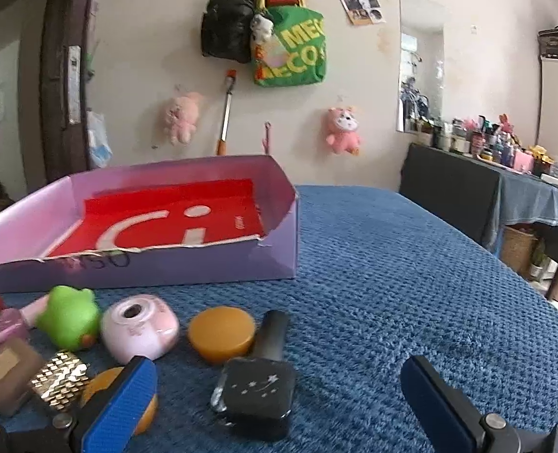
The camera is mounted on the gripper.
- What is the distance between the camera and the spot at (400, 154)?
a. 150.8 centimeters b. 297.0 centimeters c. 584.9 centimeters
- a
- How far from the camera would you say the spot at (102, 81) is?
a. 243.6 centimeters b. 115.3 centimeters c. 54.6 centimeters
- b
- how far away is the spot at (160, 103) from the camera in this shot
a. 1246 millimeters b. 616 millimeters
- a
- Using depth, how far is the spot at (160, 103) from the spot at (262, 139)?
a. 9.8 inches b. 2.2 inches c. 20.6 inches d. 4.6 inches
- c
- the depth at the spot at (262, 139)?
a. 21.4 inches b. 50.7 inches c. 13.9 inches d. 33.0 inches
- b
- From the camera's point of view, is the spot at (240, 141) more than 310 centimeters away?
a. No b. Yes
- a
